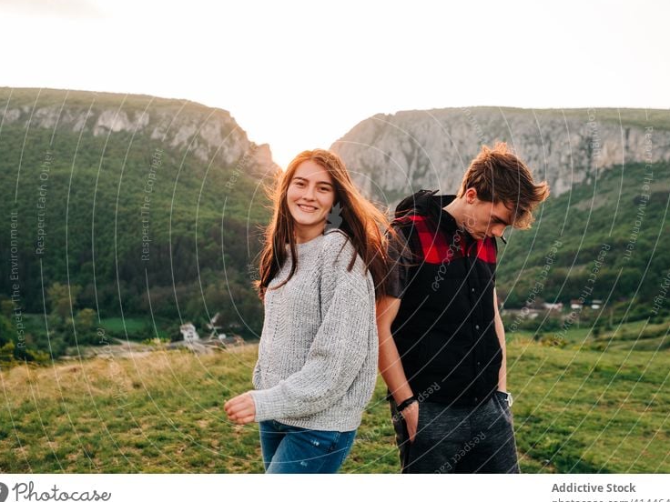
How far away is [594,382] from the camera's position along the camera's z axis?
11591 millimetres

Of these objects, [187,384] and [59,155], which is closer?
[187,384]

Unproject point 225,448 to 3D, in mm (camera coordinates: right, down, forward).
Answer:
(-1138, 2053, 7526)

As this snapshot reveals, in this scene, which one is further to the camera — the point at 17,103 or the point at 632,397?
the point at 17,103

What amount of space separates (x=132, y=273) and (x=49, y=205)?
4.26 m

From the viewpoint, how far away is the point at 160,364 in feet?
36.5

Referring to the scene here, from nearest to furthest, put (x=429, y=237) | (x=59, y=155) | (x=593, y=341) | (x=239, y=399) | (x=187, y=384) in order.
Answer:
1. (x=239, y=399)
2. (x=429, y=237)
3. (x=187, y=384)
4. (x=593, y=341)
5. (x=59, y=155)

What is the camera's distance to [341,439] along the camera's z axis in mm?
3095

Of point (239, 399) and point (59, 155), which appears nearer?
point (239, 399)

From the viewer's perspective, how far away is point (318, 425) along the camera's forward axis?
119 inches

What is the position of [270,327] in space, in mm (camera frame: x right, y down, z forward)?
(-280, 335, 3167)

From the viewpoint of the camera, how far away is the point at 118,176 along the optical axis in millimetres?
18823

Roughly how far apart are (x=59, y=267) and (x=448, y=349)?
1561 cm

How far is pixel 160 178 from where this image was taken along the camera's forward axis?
19.9 metres

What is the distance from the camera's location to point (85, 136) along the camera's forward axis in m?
21.1

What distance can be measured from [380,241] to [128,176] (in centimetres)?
1784

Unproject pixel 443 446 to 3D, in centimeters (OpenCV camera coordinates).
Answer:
(52, 94, 348)

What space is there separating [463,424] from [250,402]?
1147 millimetres

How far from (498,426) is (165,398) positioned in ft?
21.3

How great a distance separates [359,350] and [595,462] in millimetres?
5699

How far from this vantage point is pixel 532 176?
3653 mm

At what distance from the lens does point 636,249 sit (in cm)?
2258

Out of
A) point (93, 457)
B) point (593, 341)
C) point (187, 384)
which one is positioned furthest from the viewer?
point (593, 341)
